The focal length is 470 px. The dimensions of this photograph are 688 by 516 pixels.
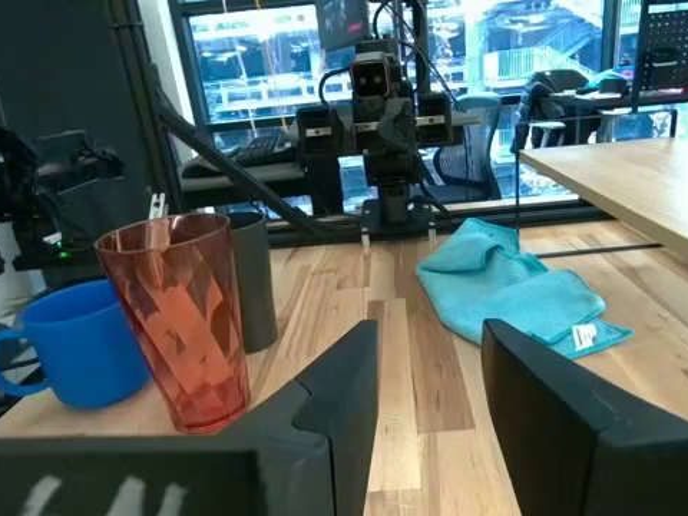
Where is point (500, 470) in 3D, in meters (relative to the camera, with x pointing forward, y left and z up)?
(0.299, -0.105, -0.142)

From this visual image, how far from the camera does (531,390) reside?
7.3cm

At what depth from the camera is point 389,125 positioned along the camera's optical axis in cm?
55.7

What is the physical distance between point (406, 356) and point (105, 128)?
10.632 feet

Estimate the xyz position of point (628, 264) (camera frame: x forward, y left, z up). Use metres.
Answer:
(0.563, -0.367, -0.008)

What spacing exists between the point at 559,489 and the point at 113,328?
0.407 m

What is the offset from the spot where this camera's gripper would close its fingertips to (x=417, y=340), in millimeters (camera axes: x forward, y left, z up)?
(356, -53, -64)

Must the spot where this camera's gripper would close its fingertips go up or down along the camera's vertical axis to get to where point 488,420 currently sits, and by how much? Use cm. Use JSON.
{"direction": "down", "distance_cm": 10.5}

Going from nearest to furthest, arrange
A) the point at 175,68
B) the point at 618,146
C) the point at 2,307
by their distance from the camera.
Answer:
the point at 618,146
the point at 2,307
the point at 175,68

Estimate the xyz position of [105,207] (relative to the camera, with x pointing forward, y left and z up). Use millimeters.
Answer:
(3048, 1479, 318)

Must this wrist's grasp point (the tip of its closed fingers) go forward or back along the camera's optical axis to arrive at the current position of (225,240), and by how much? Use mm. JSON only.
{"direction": "forward", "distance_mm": 237}

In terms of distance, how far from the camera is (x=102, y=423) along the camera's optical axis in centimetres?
40.5

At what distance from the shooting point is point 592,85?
256.9cm

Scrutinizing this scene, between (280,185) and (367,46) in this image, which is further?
(280,185)

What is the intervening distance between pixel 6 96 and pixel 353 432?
347.9 centimetres

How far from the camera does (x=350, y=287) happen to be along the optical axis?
60.6 cm

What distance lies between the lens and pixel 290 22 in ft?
11.367

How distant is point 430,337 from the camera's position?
0.466m

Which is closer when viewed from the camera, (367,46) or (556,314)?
(556,314)

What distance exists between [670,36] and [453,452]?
8.138 feet

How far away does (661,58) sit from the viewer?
2026mm

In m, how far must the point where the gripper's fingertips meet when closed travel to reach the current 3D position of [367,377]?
0.030

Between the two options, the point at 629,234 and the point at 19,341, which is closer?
the point at 19,341

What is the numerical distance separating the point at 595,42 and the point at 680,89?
1589 millimetres

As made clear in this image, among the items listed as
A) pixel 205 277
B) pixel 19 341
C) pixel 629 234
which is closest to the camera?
pixel 205 277

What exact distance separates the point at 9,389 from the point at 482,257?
48.9 centimetres

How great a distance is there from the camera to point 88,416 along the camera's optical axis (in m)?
0.417
